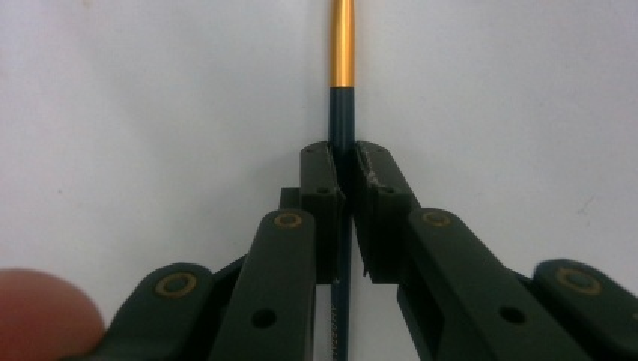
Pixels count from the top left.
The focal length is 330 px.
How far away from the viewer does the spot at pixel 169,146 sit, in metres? 0.106 m
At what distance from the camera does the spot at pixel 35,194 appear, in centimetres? 11.0 cm
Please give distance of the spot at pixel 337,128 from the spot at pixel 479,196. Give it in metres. 0.053 m
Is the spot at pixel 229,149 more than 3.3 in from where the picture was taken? yep
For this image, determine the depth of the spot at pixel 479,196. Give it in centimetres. 10.8 cm
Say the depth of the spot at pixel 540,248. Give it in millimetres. 111 mm
